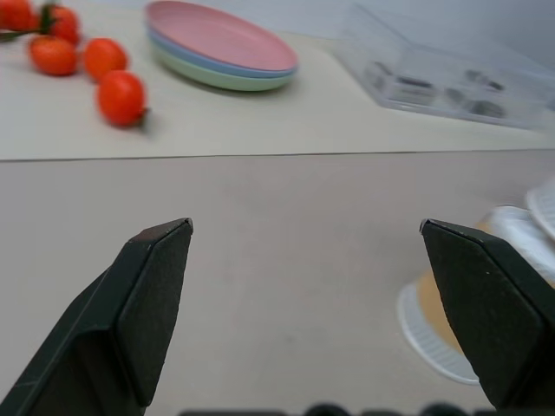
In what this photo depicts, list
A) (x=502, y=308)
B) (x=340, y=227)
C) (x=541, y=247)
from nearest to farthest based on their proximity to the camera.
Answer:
(x=502, y=308)
(x=541, y=247)
(x=340, y=227)

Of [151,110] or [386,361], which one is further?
[151,110]

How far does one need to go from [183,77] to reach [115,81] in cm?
13.5

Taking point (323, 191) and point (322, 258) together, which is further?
point (323, 191)

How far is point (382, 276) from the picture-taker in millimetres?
241

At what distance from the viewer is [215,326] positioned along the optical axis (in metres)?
0.182

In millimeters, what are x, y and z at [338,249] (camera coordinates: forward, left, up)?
(250, -44, -28)

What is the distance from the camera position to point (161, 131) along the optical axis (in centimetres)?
30.5

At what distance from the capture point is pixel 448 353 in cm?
19.0

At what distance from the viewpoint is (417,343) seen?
0.667 feet

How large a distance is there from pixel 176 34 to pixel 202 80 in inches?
4.17

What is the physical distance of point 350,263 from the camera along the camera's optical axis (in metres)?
0.242

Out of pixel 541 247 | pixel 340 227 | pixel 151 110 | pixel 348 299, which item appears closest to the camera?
pixel 541 247

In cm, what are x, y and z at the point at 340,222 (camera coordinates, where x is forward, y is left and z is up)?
(27.3, -4.9, -1.0)

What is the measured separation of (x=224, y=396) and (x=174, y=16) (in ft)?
1.441

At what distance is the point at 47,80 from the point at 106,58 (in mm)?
65

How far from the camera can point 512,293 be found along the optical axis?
6.5 centimetres

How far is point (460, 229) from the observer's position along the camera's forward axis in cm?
8.6

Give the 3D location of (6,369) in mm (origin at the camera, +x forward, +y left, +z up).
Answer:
(145, 116, -68)

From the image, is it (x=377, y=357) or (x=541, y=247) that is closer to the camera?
(x=541, y=247)

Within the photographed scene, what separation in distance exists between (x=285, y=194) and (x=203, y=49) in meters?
0.263

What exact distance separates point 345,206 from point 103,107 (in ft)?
0.704

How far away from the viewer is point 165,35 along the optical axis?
1.160 ft
